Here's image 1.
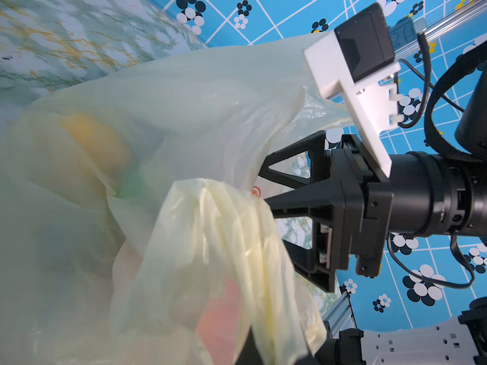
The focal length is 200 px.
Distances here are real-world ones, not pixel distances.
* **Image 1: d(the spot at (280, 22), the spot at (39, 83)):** 535 mm
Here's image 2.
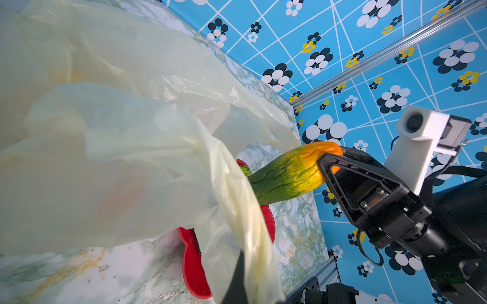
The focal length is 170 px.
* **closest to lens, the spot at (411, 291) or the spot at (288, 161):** the spot at (288, 161)
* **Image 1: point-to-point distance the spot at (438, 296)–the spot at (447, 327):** 389 mm
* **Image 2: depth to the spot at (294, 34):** 634 mm
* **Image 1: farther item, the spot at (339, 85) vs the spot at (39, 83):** the spot at (39, 83)
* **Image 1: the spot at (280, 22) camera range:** 542 mm
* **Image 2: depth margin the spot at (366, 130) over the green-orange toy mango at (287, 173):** 557 mm
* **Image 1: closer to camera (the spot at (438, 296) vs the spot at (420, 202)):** the spot at (420, 202)
